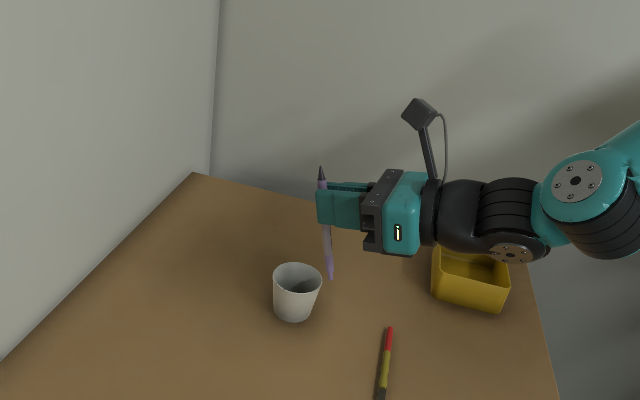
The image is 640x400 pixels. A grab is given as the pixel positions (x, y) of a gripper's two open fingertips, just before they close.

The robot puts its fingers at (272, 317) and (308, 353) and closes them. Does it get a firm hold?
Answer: No

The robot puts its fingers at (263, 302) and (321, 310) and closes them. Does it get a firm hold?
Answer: Yes

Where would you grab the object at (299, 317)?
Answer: [[261, 302], [323, 311]]

